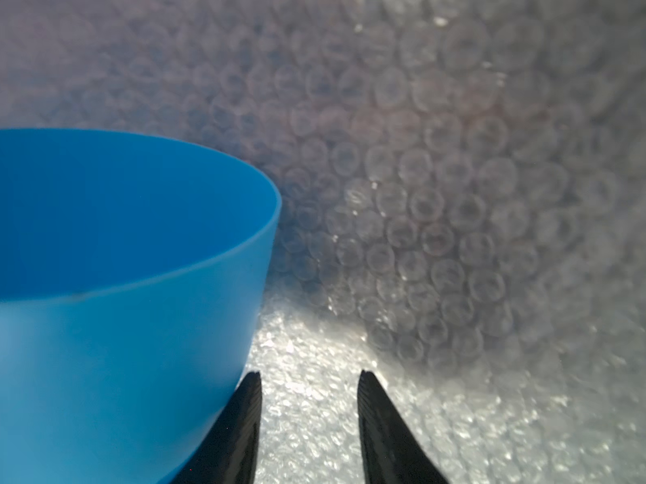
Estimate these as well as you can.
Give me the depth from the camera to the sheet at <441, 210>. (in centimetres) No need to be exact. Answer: 8 cm
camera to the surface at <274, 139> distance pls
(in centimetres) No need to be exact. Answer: 9 cm
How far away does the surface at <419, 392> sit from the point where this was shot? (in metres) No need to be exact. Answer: 0.11 m
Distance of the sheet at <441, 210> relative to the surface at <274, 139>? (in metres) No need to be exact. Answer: 0.06 m
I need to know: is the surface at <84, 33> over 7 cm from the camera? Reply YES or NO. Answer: YES
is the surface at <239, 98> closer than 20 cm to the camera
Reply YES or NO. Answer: YES
